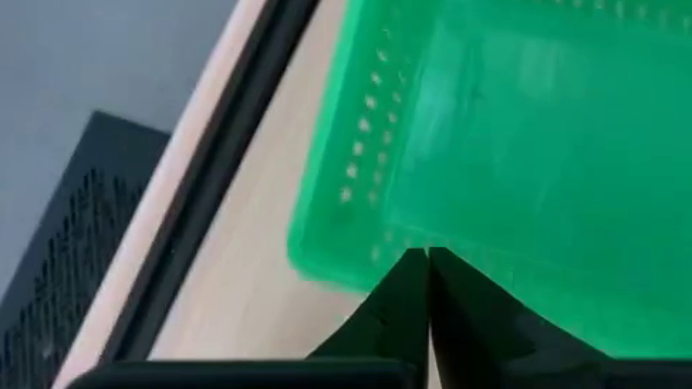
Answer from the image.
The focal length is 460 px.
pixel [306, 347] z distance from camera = 7.0 inches
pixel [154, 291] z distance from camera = 8.3 inches
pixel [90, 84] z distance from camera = 48.3 inches
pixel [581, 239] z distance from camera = 6.6 inches
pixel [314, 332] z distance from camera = 7.0 inches
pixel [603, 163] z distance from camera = 6.6 inches
